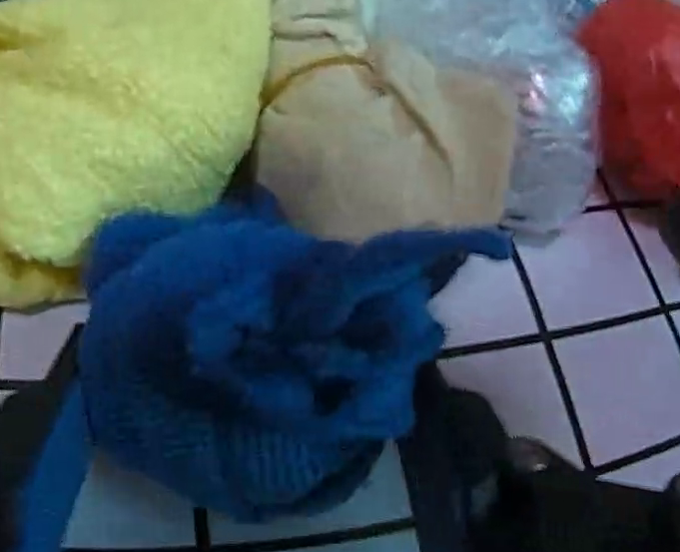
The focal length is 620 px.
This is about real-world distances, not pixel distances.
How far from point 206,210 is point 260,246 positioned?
0.027 meters

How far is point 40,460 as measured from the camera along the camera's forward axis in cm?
7.7

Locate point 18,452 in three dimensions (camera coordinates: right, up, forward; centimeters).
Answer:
(-4.5, -2.7, 7.7)

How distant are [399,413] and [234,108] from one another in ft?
0.220

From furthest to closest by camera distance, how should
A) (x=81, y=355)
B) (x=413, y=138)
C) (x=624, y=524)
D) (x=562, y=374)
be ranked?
(x=562, y=374) → (x=413, y=138) → (x=81, y=355) → (x=624, y=524)

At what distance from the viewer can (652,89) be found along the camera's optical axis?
147mm

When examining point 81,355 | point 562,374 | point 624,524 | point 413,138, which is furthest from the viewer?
point 562,374

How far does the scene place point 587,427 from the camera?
14.1 centimetres

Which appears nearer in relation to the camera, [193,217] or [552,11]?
[193,217]

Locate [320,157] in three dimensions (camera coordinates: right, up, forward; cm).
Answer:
(-0.4, 2.5, 12.5)

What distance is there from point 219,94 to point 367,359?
0.197 ft

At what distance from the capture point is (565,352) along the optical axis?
0.151 metres

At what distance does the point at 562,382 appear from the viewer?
0.147 meters

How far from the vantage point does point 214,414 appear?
9.4 cm

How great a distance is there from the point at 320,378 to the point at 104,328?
37 mm

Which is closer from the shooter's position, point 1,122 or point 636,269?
point 1,122

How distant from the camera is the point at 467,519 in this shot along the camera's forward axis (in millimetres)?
79

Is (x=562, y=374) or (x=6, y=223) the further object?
(x=562, y=374)

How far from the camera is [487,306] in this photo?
0.155 meters

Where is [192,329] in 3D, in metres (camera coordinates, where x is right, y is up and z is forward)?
(-0.022, -0.008, 0.090)

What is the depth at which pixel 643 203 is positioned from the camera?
0.612 feet

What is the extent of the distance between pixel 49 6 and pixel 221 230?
6.2 centimetres

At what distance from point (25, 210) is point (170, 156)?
0.030 m
